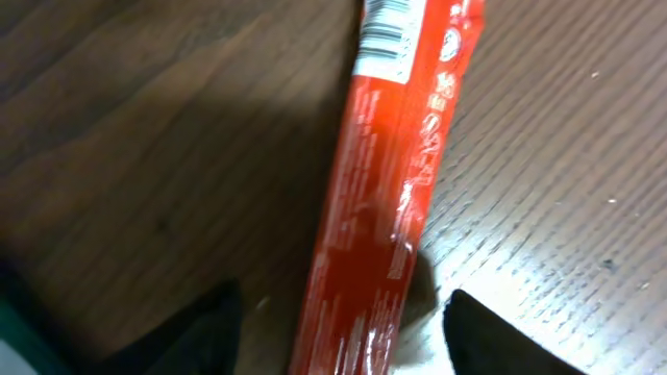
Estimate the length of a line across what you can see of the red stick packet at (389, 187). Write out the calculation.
Actual span ≈ 2.7 cm
Endpoints: (332, 176), (432, 196)
Apparent span = √((432 − 332)² + (196 − 176)²) = 102 px
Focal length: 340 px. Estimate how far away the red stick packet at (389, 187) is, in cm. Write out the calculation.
Distance from the camera = focal length × actual span ÷ apparent span = 340 × 2.7 ÷ 102 = 9.0 cm
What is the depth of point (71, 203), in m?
0.090
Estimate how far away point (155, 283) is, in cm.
9.4
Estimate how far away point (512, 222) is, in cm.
10.1
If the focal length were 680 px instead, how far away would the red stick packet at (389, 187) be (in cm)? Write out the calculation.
Distance from the camera = focal length × actual span ÷ apparent span = 680 × 2.7 ÷ 102 = 18.0 cm
